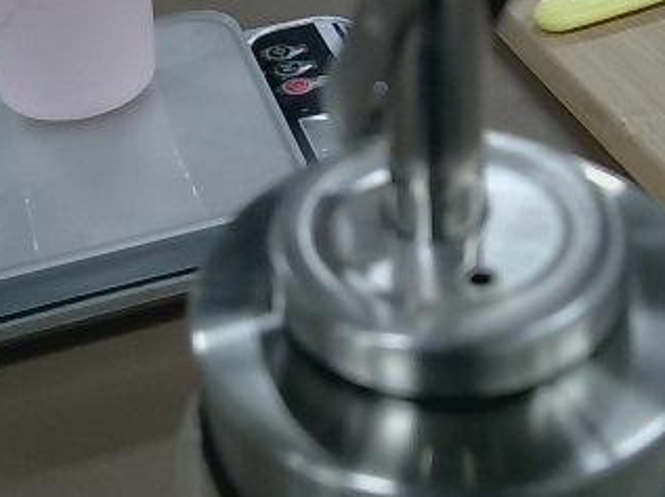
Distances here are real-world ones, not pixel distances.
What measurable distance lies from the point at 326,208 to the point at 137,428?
6.96 inches

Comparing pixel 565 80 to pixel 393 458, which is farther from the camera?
pixel 565 80

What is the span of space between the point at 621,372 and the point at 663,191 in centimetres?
23.1

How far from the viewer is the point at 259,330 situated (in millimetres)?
135

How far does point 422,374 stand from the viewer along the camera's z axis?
0.12 meters

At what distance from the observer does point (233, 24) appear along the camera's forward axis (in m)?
0.40

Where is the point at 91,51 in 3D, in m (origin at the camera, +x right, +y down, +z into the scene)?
(-0.081, -0.066, 0.324)

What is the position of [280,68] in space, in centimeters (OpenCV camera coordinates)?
(-2.2, -7.4, 39.8)

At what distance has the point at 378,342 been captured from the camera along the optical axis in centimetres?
12.1

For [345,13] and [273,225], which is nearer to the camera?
[273,225]

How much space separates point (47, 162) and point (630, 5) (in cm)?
25.0

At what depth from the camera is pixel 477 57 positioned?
0.11m

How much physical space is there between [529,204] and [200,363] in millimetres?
50

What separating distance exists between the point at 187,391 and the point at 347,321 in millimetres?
186

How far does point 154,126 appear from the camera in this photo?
1.122ft

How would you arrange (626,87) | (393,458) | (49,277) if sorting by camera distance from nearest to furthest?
(393,458) < (49,277) < (626,87)

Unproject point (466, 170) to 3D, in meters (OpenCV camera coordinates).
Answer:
(0.017, -0.010, 0.122)

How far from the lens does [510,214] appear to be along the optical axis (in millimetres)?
131

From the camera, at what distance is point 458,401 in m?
0.12

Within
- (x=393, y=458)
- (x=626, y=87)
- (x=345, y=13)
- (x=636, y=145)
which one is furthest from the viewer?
(x=345, y=13)

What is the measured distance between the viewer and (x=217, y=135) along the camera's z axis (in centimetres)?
33.7

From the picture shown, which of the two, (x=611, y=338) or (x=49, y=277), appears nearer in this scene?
(x=611, y=338)
